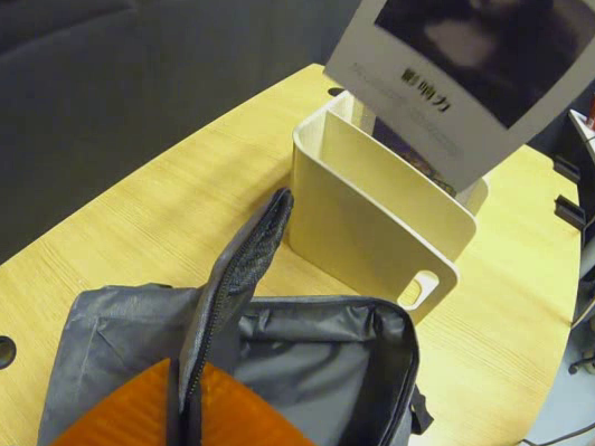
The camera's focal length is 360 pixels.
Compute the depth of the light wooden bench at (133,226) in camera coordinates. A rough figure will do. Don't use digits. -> forty-nine centimetres
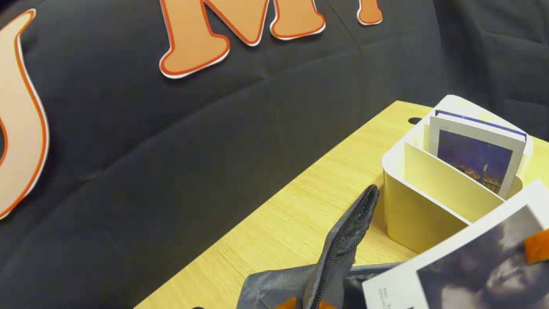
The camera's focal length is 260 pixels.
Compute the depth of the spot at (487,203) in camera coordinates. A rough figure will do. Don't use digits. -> thirty centimetres
